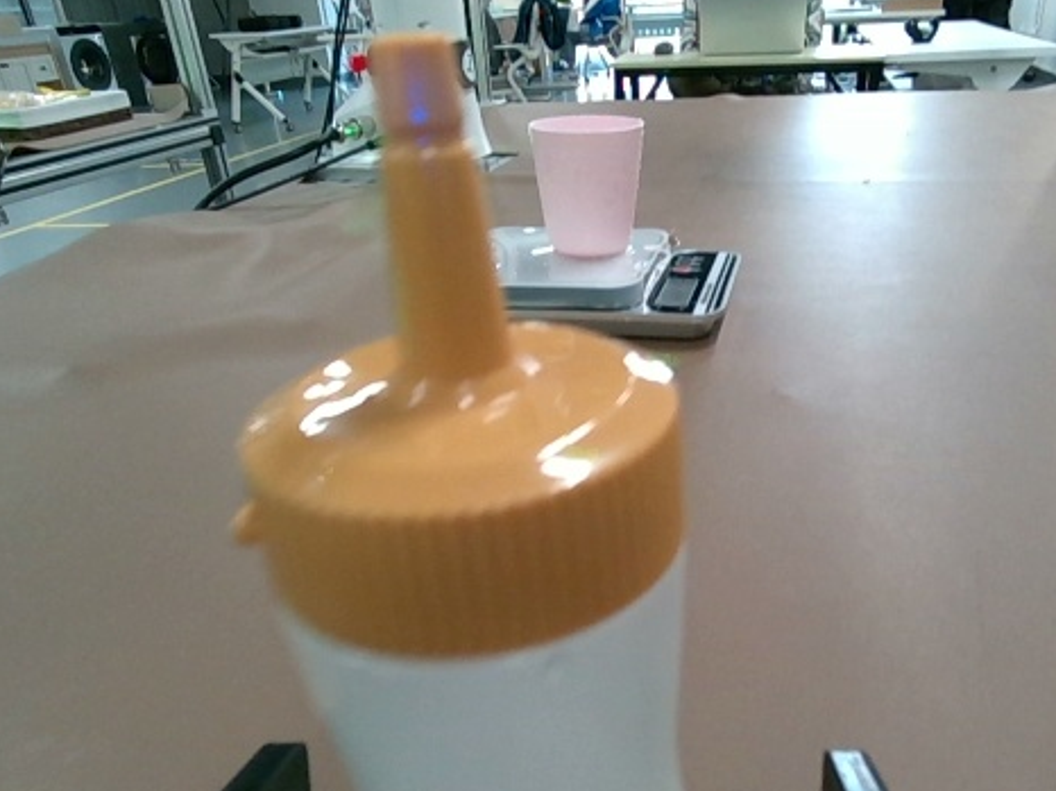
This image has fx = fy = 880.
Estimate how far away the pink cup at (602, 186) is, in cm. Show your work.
Physical size ≈ 6.4 cm
Edges: (540, 186), (637, 186)
Size in pixels = 637 − 540 = 97 px
Distance from the camera = focal length × physical size / size in pixels = 880 × 6.4 / 97 = 58.1 cm
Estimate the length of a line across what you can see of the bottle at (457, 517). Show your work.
Physical size ≈ 5.1 cm
Edges: (239, 533), (682, 501)
Size in pixels = √((682 − 239)² + (533 − 501)²) = 444 px
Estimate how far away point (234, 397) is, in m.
0.502
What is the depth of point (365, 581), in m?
0.088
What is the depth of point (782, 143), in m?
1.199
